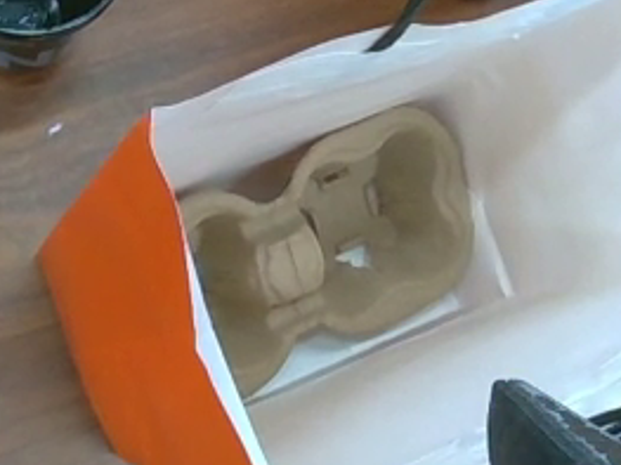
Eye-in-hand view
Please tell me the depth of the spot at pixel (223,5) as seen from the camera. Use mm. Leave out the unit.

510

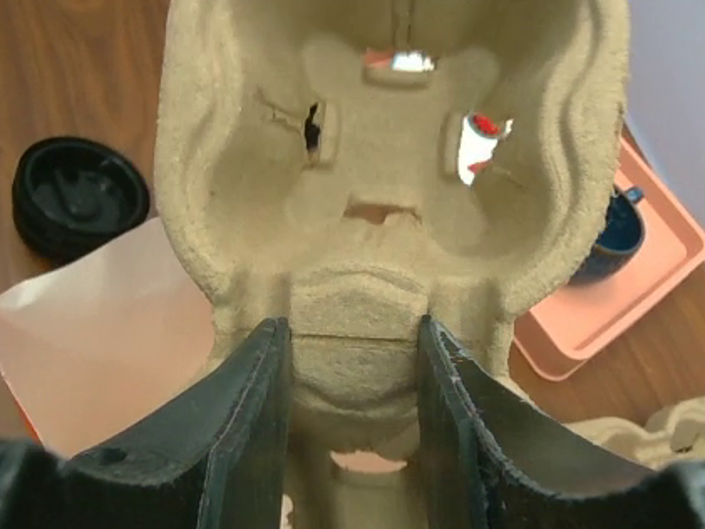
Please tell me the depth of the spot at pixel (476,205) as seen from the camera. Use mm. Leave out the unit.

177

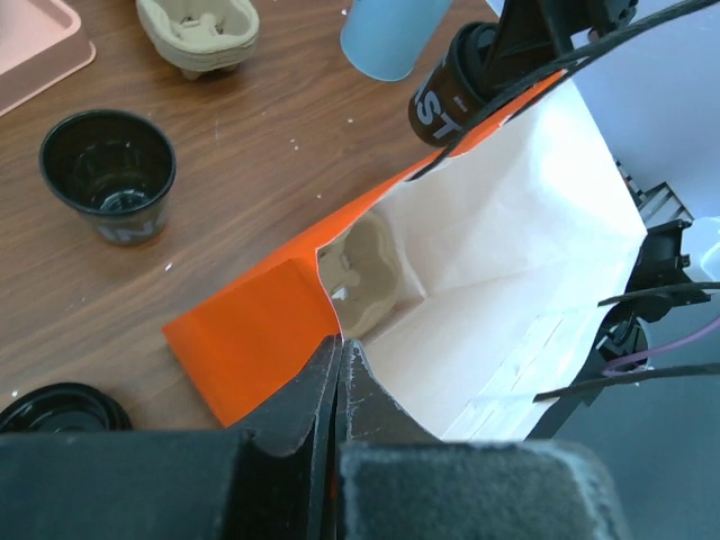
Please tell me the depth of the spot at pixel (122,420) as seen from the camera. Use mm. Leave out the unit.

324

